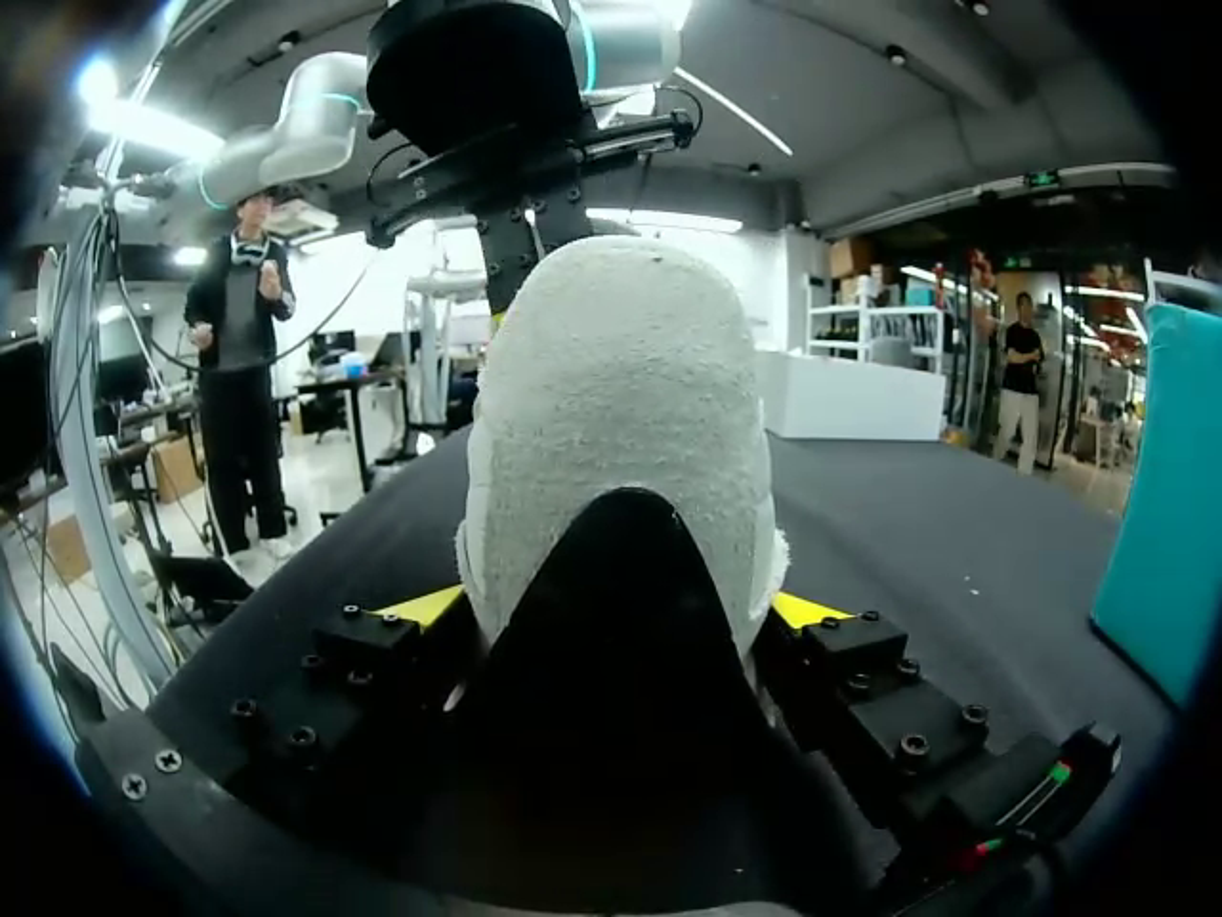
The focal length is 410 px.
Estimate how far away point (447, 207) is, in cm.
13.7
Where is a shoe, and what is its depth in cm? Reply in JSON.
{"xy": [621, 381], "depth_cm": 6.9}
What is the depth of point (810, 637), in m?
0.07
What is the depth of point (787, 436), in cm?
45.1
